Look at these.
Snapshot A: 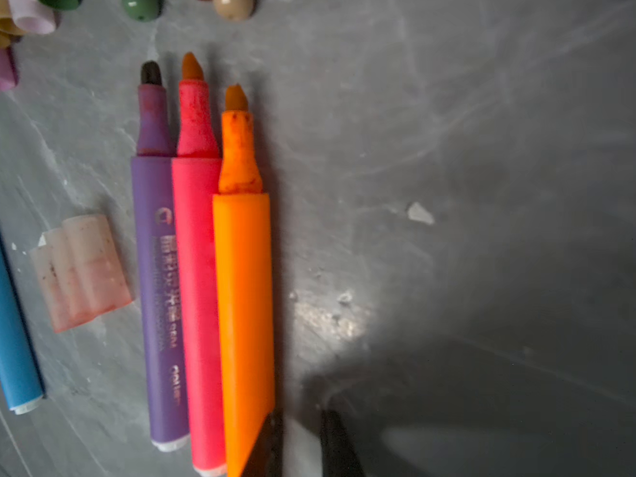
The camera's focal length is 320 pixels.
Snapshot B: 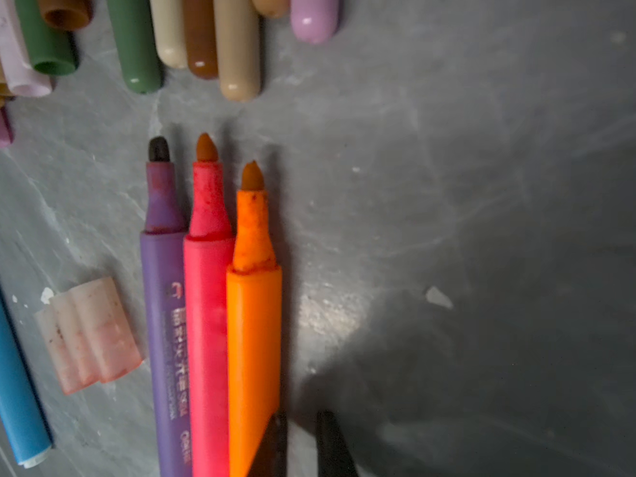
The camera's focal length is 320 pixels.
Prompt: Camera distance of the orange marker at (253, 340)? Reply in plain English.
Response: Looking through the camera, the orange marker at (253, 340) is about 8.5 cm away.

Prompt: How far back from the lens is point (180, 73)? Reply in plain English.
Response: The depth of point (180, 73) is 9.5 cm.

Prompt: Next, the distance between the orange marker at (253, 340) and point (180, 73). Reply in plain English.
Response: From the orange marker at (253, 340) to point (180, 73) it is 7.6 cm.

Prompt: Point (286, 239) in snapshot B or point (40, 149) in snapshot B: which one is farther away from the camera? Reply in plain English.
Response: Between point (286, 239) in snapshot B and point (40, 149) in snapshot B, the more distant from the lens is point (40, 149) in snapshot B.

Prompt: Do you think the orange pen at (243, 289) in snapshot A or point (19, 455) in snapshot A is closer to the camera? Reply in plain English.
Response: Of the orange pen at (243, 289) in snapshot A and point (19, 455) in snapshot A, the one in front from the camera's view is the orange pen at (243, 289) in snapshot A.

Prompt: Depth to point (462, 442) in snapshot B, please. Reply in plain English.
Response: The distance between the lens and point (462, 442) in snapshot B is 8.1 cm.

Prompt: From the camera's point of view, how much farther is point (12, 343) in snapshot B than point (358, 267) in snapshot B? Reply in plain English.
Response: Behind point (358, 267) in snapshot B, at a greater camera distance, sits point (12, 343) in snapshot B, by 8.4 cm.

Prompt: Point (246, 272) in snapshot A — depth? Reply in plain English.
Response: Seen from the camera, point (246, 272) in snapshot A lies at a depth of 8.6 cm.

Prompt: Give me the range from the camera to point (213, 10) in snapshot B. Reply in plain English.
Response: The camera sees point (213, 10) in snapshot B at a depth of 7.9 cm.

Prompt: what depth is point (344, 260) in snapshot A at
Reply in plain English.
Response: The z-distance from the camera to point (344, 260) in snapshot A is 8.6 cm.

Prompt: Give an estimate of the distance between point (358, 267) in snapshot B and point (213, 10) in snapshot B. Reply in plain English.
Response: The distance from point (358, 267) in snapshot B to point (213, 10) in snapshot B is 7.0 cm.

